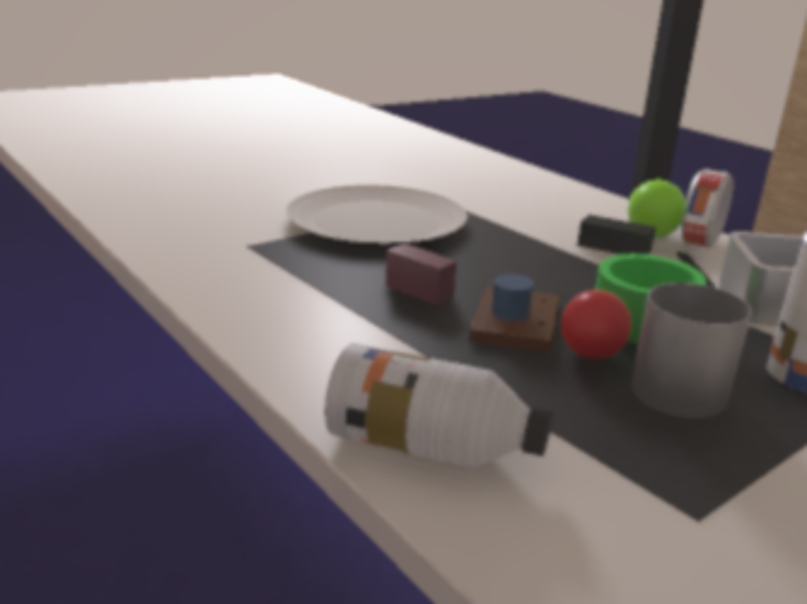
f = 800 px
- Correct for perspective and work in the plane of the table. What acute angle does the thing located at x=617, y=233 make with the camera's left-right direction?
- 27°
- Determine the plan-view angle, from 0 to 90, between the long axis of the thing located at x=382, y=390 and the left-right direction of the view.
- 21°
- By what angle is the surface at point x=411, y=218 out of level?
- 1°
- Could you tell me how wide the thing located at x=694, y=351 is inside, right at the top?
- 7 centimeters
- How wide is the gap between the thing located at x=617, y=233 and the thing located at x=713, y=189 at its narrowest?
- 3 centimeters
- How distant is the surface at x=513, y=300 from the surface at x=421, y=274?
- 10 centimeters
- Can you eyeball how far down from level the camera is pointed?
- 25°
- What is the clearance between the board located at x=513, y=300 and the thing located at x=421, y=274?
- 3 centimeters
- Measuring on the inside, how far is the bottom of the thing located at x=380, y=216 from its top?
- 1 centimeter
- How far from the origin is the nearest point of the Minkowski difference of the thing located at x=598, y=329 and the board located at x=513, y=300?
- 1 centimeter
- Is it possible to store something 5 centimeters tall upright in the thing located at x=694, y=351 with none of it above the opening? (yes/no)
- Yes
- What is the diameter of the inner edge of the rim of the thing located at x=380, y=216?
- 20 centimeters
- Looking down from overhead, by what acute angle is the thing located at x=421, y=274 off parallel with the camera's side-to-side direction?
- 41°
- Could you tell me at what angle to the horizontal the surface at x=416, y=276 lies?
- 89°
